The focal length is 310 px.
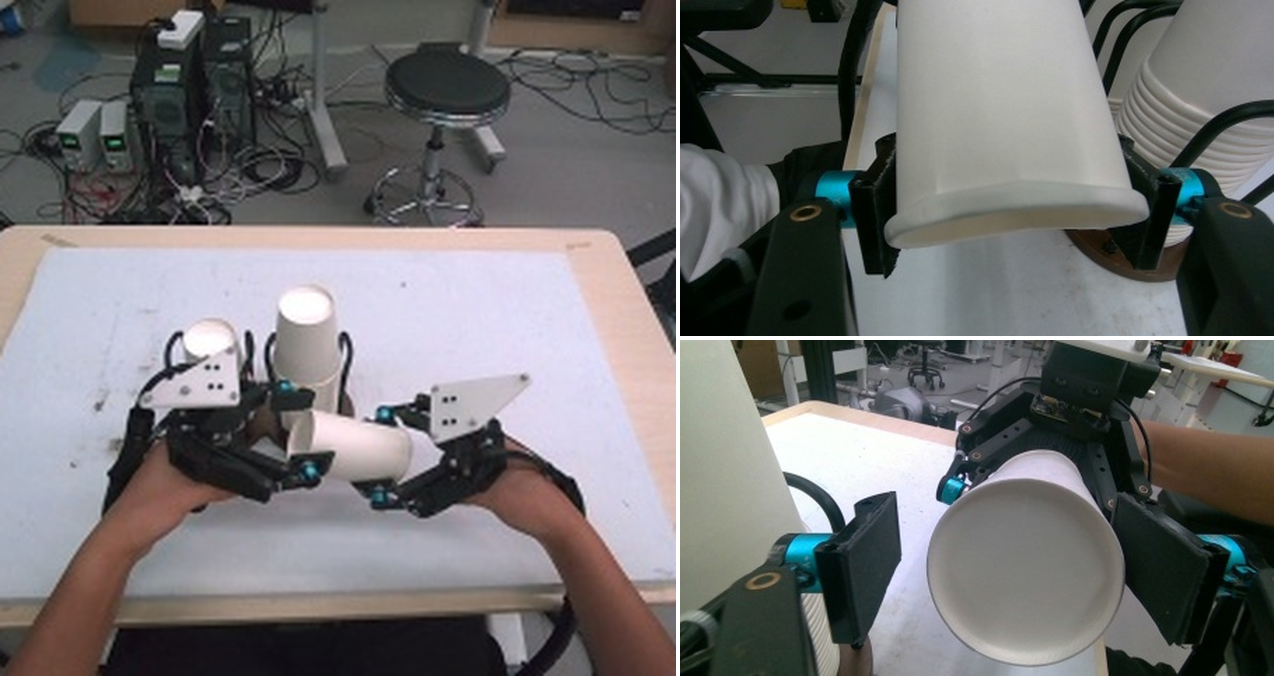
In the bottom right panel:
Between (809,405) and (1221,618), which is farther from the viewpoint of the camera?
(809,405)

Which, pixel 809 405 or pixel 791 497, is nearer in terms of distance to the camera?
pixel 791 497

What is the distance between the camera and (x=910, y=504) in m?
0.369

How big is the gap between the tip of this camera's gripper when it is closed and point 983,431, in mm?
89

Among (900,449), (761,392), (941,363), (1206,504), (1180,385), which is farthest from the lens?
(941,363)

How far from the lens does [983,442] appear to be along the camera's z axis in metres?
0.188

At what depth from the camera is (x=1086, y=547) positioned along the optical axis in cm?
8.2

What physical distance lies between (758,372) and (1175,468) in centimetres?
265.6

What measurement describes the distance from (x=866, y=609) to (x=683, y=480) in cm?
6.4

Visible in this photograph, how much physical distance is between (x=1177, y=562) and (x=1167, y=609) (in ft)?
0.044

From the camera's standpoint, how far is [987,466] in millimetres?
177

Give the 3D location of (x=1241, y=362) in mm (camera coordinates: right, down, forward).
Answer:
(3317, -1841, 3803)

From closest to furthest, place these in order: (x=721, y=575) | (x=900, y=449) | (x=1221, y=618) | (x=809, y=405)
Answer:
(x=1221, y=618)
(x=721, y=575)
(x=900, y=449)
(x=809, y=405)

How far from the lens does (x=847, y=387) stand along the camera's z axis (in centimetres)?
241.7

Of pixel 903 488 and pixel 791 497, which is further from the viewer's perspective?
pixel 903 488

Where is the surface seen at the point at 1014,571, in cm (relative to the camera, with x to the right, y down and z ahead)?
(1.0, 1.8, 8.6)

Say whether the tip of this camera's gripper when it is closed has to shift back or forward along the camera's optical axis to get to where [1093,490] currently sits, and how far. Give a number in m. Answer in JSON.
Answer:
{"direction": "forward", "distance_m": 0.059}

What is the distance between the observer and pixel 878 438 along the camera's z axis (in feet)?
1.660

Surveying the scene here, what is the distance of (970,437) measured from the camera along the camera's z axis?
0.184 meters

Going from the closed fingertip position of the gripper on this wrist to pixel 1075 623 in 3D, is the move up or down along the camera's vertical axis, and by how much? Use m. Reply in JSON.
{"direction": "down", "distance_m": 0.031}

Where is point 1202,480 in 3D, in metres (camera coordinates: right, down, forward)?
(0.223, -0.027, 0.300)

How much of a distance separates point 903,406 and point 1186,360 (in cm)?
239.4

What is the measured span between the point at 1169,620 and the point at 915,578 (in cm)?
22.8

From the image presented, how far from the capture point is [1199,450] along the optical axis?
290mm

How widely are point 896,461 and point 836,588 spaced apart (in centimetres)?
39.7

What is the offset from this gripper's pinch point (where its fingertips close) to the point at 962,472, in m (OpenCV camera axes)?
(-0.019, -0.023, 0.067)

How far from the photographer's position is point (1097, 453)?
17.9 centimetres
